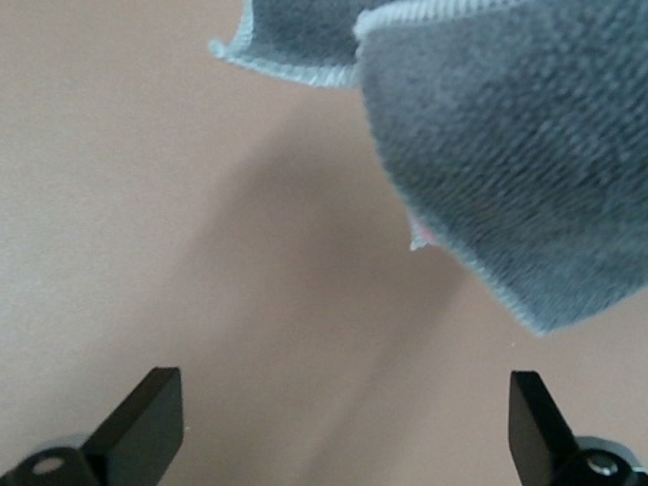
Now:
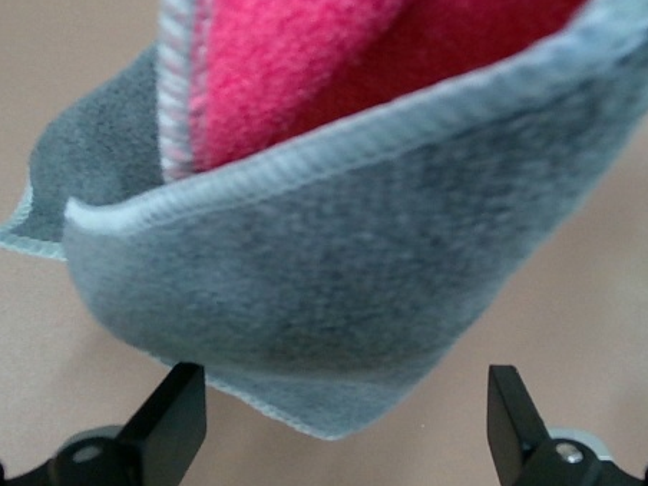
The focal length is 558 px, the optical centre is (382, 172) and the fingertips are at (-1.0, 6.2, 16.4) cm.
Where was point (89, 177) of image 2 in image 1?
out of view
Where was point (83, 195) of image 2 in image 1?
[354, 6]
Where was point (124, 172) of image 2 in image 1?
out of view
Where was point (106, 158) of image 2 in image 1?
out of view
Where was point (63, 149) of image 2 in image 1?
out of view
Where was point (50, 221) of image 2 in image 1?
[281, 48]
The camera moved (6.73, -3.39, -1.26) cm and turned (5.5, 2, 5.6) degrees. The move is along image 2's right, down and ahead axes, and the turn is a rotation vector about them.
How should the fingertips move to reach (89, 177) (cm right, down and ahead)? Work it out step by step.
Same point in image 1: out of view, so can't triangulate
Estimated depth ≈ 15.3 cm
Right of the camera = (x − centre x) × depth / focal length = (89 − 382) × 15.3 / 558 = -8.0 cm
Down from the camera = (y − centre y) × depth / focal length = (177 − 172) × 15.3 / 558 = 0.1 cm
From the fingertips = (right, down, depth) − fingertips = (-8.0, 0.1, 15.3) − (-1.0, 6.2, 16.4) = (-7.0, -6.1, -1.1) cm
Between the fingers? no
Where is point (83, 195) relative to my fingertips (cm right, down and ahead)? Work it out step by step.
Same point in image 1: (354, 6)
Lens distortion: small
With the camera's turn undone = (354, 6) rotated by (-5.5, -2, -5.6) degrees = (322, 67)
Parallax in x = 322 − 83 = 239 px
Pixels from centre = 322 − 382 = -60 px
Depth = (focal length × move right − pixels from centre × move ahead) / parallax = (558 × 6.73 − (-60) × (-1.26)) / 239 = (3755.34 − 75.6) / 239 = 3679.74 / 239 = 15.4 cm
Right of the camera = (x − centre x) × depth / focal length = (83 − 382) × 15.4 / 558 = -8.3 cm
Down from the camera = (y − centre y) × depth / focal length = (195 − 172) × 15.4 / 558 = 0.6 cm
From the fingertips = (right, down, depth) − fingertips = (-8.3, 0.6, 15.4) − (-1.0, 6.2, 16.4) = (-7.3, -5.6, -1.0) cm
Between the fingers? no
